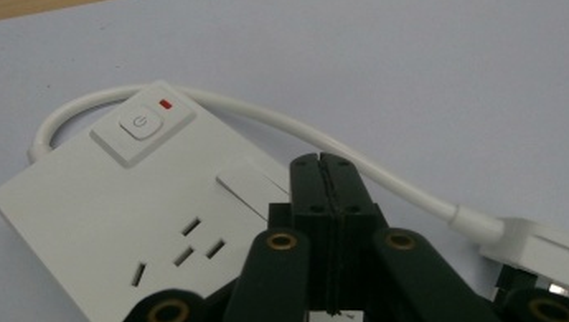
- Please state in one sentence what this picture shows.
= A black robotic gripper is positioned in front of a white power strip with a white cable, which rests on a pale surface.
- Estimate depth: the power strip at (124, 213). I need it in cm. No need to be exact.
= 13
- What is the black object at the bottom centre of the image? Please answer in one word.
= Gripper
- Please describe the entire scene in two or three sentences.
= A white power strip with socket openings, a switch and a small red indicator lies at an angle on a pale grey surface. A white cable curves behind it towards a white object at the right edge. A black gripper with brass-coloured rings at its joints occupies the lower foreground.
